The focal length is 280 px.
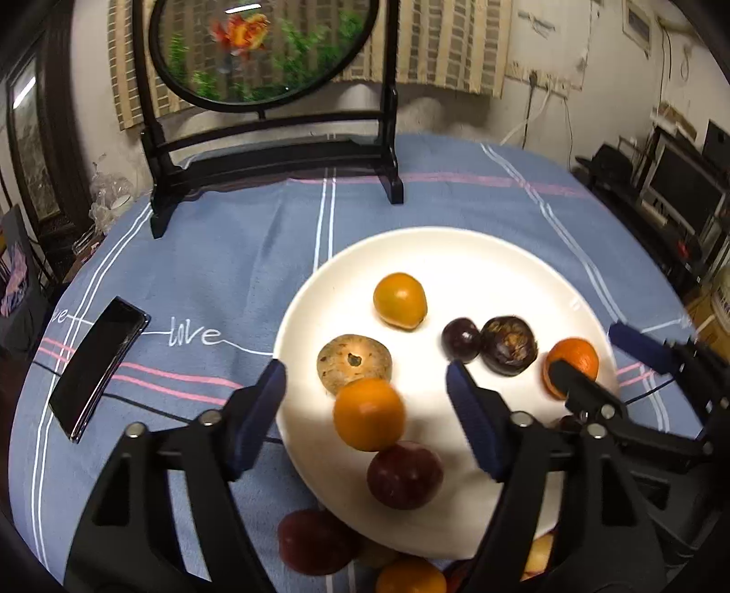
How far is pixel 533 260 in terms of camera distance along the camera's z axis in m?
0.225

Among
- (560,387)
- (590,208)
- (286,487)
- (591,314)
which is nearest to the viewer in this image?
(560,387)

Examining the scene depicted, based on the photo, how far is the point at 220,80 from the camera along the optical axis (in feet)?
0.813

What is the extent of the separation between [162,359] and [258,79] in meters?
0.334

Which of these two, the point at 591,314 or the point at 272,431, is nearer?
the point at 272,431

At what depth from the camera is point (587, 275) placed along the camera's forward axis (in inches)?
9.80

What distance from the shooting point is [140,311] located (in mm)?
209

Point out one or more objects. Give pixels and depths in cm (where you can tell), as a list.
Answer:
- white plate (479, 260): 24.2 cm
- orange (368, 414): 12.5 cm
- black phone (98, 360)
- dark red plum (404, 475): 11.0 cm
- black stand (269, 151): 33.9 cm
- tan round fruit (353, 361): 15.9 cm

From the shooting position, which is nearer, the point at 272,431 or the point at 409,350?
the point at 272,431

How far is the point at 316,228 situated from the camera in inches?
11.99

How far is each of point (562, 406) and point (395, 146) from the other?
47.4 cm

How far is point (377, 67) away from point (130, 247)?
829 mm

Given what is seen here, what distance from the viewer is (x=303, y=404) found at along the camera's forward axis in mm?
154

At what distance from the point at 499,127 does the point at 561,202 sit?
742 mm

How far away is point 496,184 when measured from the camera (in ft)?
1.223

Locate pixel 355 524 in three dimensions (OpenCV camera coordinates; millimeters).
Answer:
(-4, 112, 98)

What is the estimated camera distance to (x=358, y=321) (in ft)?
0.686

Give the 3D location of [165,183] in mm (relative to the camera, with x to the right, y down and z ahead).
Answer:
(-295, -157, 318)
